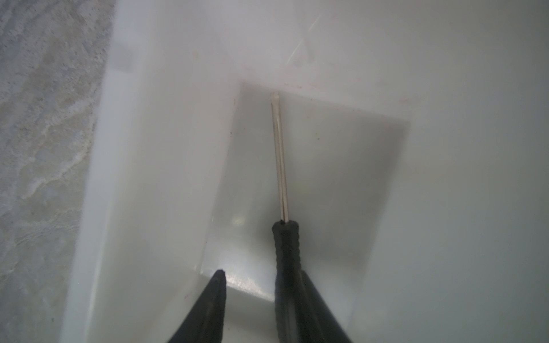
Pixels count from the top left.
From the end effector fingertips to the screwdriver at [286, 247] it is 19 millimeters.
